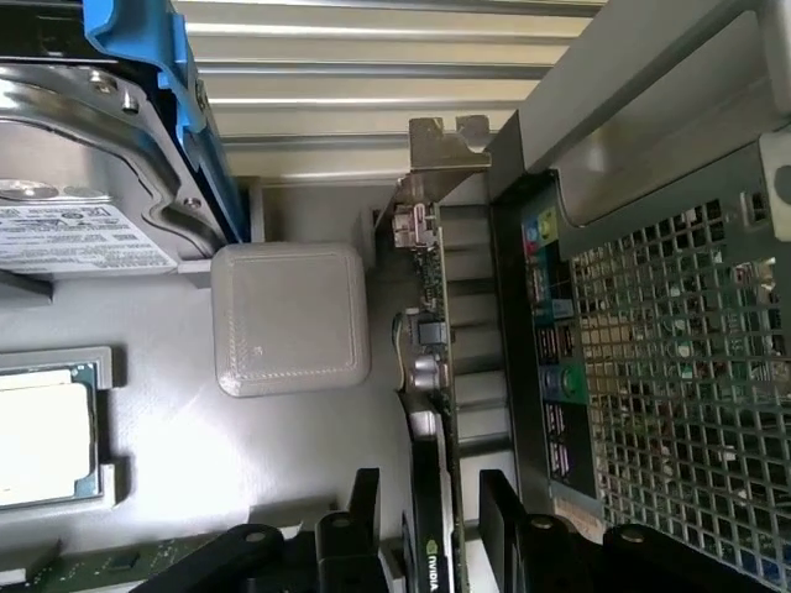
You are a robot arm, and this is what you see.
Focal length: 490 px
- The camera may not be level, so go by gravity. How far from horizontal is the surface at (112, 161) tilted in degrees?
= 90
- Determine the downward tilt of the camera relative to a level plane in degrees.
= 75
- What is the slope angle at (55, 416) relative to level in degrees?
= 2
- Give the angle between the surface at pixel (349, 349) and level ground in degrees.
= 2
